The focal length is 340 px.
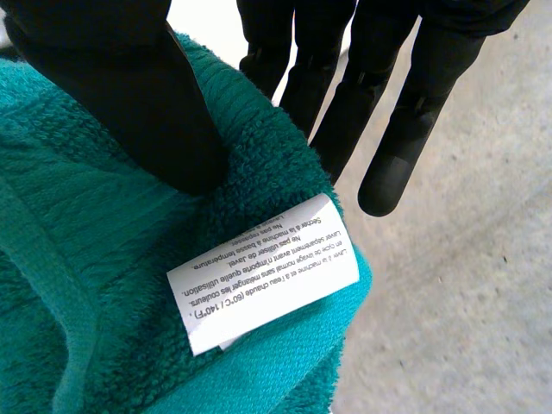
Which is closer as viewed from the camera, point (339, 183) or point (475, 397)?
point (475, 397)

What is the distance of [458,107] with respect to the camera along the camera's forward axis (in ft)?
2.368

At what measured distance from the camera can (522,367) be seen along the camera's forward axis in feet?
1.747

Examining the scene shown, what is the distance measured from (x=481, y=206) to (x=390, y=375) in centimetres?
36.1

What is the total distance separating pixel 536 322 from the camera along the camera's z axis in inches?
21.28

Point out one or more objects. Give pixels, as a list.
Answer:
- white care label (263, 272)

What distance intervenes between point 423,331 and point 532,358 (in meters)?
0.160

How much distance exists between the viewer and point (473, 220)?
63.8 centimetres

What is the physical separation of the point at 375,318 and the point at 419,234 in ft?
0.626

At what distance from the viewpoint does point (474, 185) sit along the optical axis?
2.153 feet

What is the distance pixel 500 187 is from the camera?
0.630m

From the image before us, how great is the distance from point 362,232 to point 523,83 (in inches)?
17.05

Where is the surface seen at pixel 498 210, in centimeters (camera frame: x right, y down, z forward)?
(41.5, 1.1, 62.2)

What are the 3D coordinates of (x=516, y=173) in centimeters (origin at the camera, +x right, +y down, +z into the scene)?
(45.1, -5.6, 62.3)

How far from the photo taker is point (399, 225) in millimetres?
707

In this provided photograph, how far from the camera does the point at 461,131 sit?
701 mm

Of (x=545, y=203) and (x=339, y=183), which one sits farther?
(x=339, y=183)

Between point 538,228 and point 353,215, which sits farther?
point 353,215
